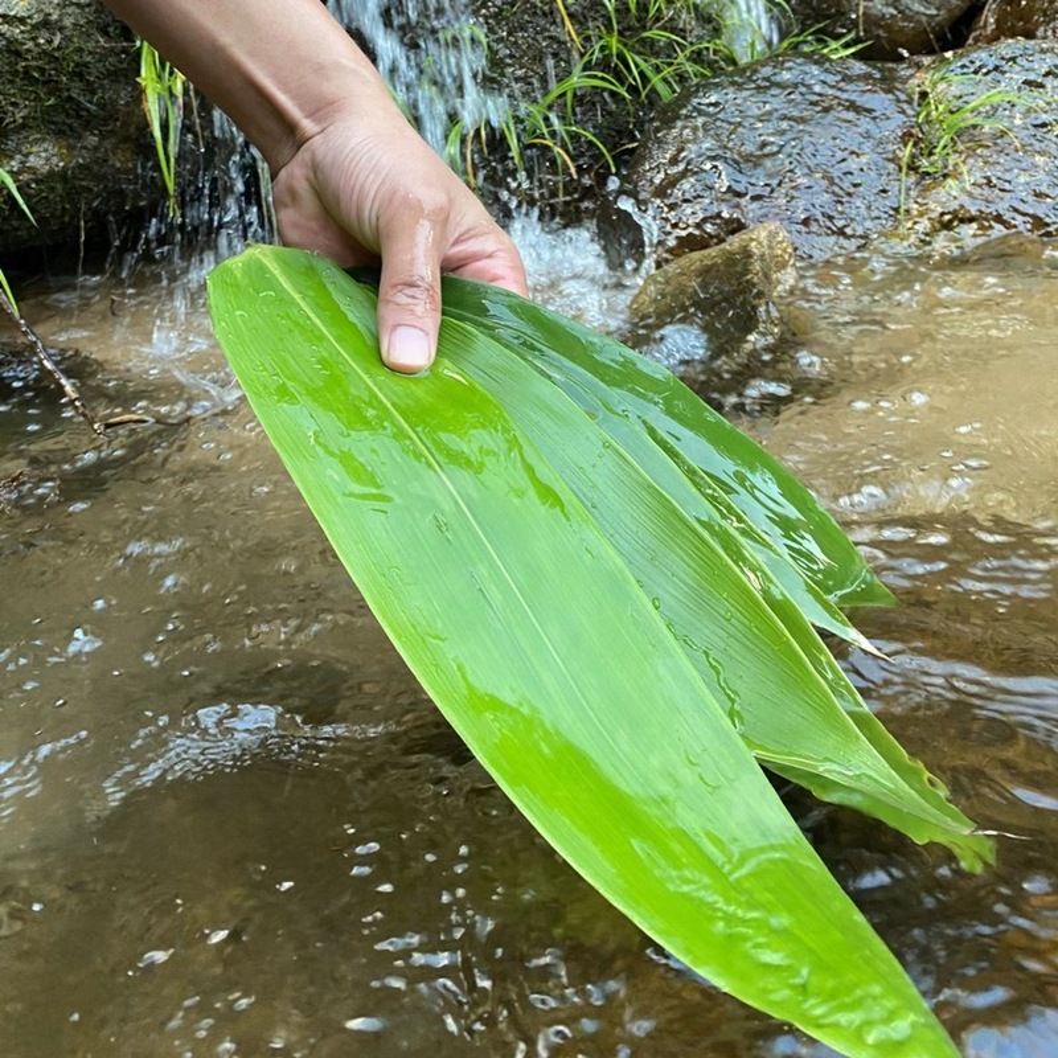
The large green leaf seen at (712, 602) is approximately 7.6 cm in width.
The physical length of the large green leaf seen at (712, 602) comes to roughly 31.3 cm.
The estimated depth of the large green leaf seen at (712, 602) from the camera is 56.1 cm.
